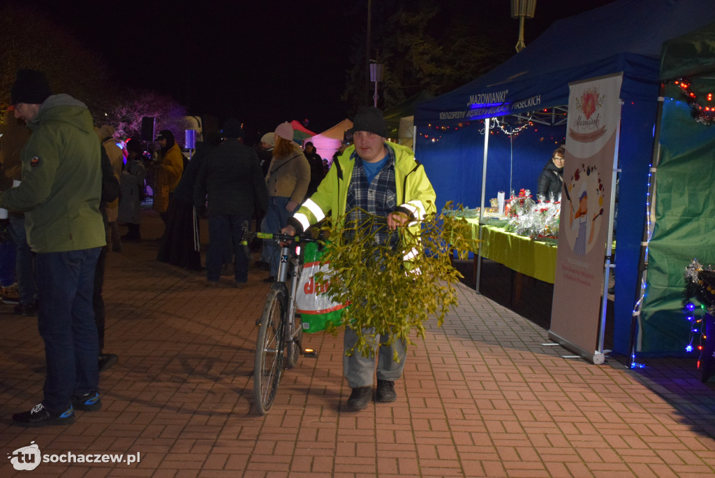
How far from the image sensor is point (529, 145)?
11672 millimetres

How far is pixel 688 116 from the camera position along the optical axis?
5.57 m

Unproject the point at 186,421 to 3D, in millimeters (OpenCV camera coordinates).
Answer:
(-1115, 1188, 4289)

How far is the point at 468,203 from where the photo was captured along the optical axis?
11641mm

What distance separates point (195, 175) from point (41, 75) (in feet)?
15.6

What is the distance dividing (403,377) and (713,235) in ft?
9.97

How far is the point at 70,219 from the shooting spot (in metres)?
3.99

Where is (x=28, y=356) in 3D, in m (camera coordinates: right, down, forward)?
(-2.76, 0.99, 5.52)

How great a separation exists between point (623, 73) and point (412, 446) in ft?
11.3

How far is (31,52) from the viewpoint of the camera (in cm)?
3083

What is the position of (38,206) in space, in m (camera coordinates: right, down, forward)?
(-1.91, -0.19, 3.95)

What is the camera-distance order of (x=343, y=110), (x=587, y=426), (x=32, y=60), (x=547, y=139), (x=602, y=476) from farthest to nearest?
(x=343, y=110), (x=32, y=60), (x=547, y=139), (x=587, y=426), (x=602, y=476)

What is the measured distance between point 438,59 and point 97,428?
30878 mm

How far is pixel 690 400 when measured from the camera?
4957mm

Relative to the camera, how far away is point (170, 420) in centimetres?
430

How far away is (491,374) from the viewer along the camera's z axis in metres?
5.46

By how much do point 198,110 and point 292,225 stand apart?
7455 centimetres

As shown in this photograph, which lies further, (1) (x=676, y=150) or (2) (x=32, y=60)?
(2) (x=32, y=60)

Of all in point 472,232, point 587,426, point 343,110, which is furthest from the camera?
point 343,110

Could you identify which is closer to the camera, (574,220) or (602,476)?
(602,476)

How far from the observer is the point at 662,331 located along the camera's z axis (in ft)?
19.1

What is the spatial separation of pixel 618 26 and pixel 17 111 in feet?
19.6
